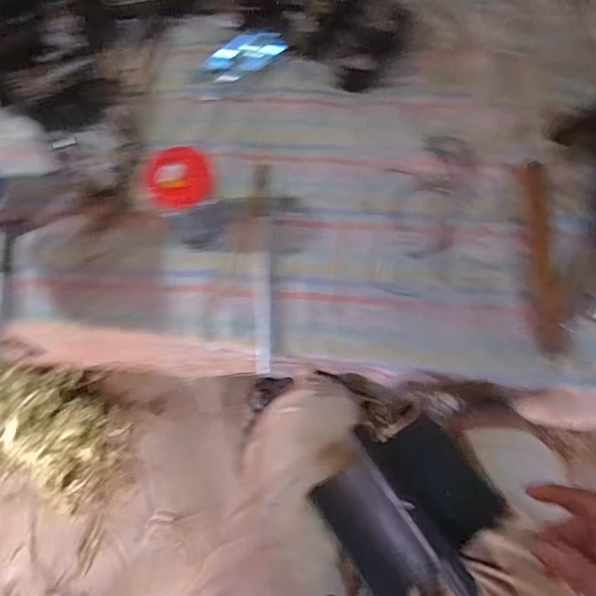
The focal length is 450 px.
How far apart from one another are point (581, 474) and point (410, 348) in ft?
2.212

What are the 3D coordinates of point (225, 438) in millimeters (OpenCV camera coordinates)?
(-150, 283, 928)

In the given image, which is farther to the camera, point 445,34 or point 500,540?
point 445,34

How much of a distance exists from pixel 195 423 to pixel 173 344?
528 millimetres

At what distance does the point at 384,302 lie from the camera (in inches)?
18.12

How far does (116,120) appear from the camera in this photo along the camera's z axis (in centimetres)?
52.6

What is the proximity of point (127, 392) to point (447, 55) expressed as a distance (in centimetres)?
83.2

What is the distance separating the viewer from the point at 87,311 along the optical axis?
440 millimetres

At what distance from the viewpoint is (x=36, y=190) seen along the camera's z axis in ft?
1.614

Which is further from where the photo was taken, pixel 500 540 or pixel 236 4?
pixel 236 4

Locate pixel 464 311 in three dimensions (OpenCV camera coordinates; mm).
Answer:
(160, 11, 454)

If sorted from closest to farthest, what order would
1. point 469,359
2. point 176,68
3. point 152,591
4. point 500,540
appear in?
point 500,540 → point 469,359 → point 176,68 → point 152,591

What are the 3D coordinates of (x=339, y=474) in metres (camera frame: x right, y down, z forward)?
(0.035, 0.153, 0.410)

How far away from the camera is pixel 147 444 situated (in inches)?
34.94

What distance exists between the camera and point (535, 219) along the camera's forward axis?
1.574 feet

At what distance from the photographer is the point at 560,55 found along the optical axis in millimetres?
543

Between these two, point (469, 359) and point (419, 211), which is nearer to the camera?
point (469, 359)

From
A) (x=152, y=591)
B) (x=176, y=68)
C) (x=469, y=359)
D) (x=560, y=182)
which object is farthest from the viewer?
(x=152, y=591)

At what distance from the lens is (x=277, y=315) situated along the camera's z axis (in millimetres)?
442

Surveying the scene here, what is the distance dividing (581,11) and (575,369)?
1.430 ft

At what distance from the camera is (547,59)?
21.37 inches

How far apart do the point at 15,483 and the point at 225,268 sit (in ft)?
2.420

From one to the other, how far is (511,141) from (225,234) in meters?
0.336
